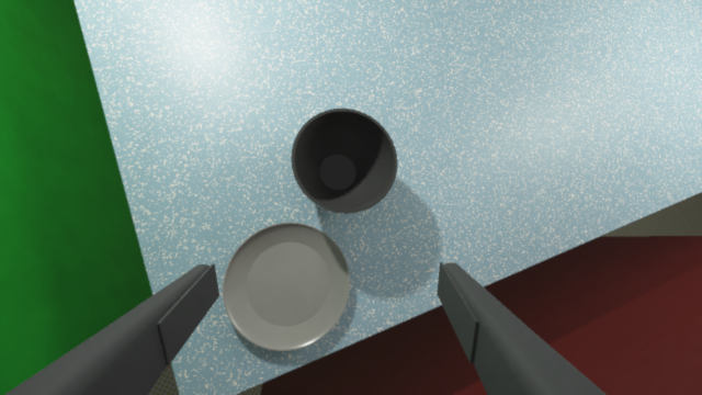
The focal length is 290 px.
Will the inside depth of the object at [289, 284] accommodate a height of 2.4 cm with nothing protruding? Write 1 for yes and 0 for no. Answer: 0
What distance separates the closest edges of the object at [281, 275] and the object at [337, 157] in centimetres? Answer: 4.4 cm.
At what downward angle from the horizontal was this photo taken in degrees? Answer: 76°.
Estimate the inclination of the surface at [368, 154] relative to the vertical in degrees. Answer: 39°.
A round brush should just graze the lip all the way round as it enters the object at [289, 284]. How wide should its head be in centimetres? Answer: 19.5 cm.
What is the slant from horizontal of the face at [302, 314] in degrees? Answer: 0°.
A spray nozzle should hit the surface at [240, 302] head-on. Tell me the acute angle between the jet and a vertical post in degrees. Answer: 20°.
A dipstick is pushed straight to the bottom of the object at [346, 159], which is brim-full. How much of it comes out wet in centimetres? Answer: 8.3 cm.
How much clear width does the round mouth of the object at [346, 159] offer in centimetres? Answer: 15.3 cm.
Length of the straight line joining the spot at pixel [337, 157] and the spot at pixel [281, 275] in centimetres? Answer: 22.5 cm.
